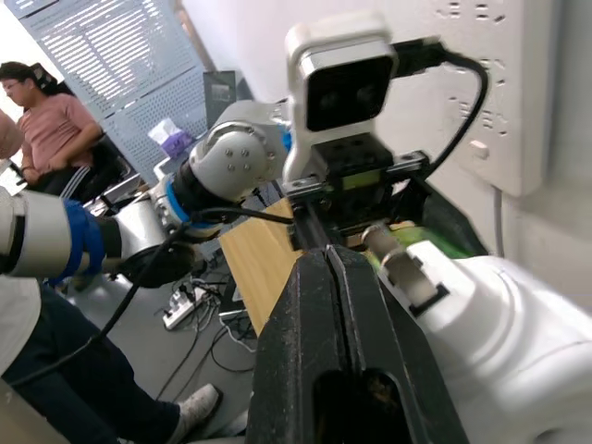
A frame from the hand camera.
Q1. Is it pixel [302, 111] or pixel [335, 287] that's closer to the camera?
A) pixel [302, 111]
B) pixel [335, 287]
A1. B) pixel [335, 287]

Q2. How far off is pixel [522, 78] from whoever took this picture?
A) 39 in
B) 9 in
C) 79 in
D) 19 in
A2. B) 9 in

Q3. Judge whether pixel [267, 164] lies more than 7 in away from the camera.
A) No
B) Yes
A3. B) Yes

Q4. Pixel [450, 26] is less than 5 in from camera, true?
A) Yes
B) No
A4. B) No

Q5. Please identify which of pixel [413, 363] and pixel [93, 95] is nearest the camera.
A) pixel [413, 363]
B) pixel [93, 95]
A5. A) pixel [413, 363]

